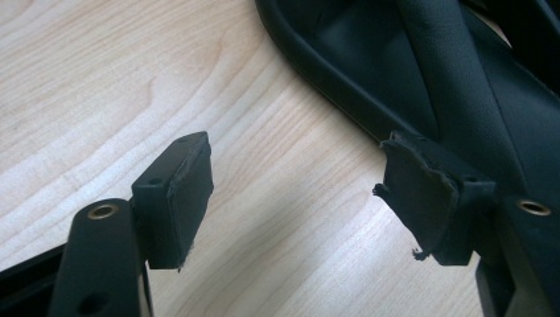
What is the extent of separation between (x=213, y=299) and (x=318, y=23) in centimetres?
16.5

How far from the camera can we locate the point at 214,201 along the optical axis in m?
0.151

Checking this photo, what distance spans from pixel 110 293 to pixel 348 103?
13.9 centimetres

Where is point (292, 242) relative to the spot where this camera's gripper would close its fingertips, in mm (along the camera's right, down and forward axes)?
(2, 48, 42)

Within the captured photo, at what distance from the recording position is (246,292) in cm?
14.0

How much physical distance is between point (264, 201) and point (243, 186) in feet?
0.045

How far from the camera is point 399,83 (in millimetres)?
160

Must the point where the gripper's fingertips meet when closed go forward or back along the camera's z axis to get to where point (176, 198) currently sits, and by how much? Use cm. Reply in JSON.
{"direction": "back", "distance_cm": 3.3}

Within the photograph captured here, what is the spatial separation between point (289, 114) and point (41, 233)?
14.0cm

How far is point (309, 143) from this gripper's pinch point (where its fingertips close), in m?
0.061

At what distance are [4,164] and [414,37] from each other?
0.213 meters

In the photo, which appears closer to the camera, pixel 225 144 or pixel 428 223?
pixel 428 223

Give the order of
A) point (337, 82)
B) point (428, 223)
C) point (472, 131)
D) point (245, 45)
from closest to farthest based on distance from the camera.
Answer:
point (428, 223) → point (472, 131) → point (337, 82) → point (245, 45)

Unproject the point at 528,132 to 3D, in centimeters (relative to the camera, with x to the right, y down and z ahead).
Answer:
(14.1, -1.5, 16.1)

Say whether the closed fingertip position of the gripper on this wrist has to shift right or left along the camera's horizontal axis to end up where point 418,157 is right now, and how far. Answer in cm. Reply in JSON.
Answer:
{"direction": "right", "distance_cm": 3.7}

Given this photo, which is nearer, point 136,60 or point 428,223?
point 428,223

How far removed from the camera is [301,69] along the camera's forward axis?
0.168 meters

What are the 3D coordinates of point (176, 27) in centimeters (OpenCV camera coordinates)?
(-6.6, -8.3, 18.1)

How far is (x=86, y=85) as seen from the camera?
0.162 metres

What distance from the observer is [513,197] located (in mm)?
70

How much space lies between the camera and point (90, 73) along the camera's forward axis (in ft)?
0.539

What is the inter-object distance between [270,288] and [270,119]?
0.091 metres

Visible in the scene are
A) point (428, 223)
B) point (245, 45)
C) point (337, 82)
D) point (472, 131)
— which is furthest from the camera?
point (245, 45)

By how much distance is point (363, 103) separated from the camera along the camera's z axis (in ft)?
0.501

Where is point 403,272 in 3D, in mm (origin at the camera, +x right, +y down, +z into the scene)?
(65, 60, 151)

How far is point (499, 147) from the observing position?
5.09 inches

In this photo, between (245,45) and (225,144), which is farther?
(245,45)
